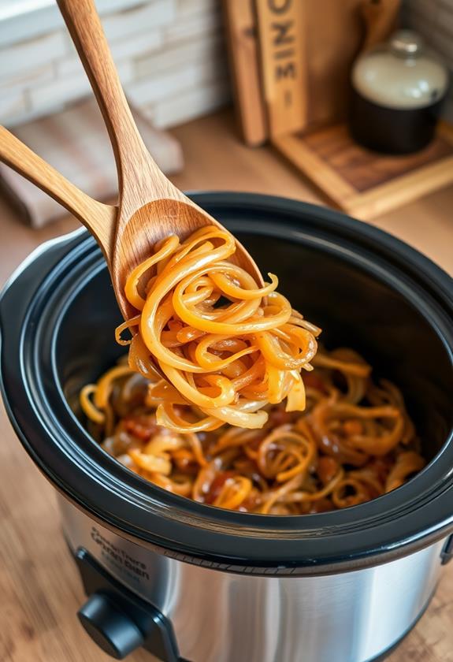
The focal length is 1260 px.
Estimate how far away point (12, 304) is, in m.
1.048
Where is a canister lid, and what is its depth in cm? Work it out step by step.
Position in the image: (401, 73)
Edges: (352, 71), (447, 76)
Size in pixels = sqrt((447 - 352)**2 + (76 - 71)**2) = 95 px
True size ~ 10.6 cm
Distance = focal length * true size / size in pixels = 1260 * 10.6 / 95 = 140.6 cm
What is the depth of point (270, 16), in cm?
140.8
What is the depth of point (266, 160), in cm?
147.5
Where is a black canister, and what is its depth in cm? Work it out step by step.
Position in the image: (397, 94)
Edges: (384, 153), (411, 31)
Size in pixels = sqrt((411 - 384)**2 + (153 - 31)**2) = 125 px
True size ~ 13.9 cm
Distance = focal length * true size / size in pixels = 1260 * 13.9 / 125 = 140.1 cm
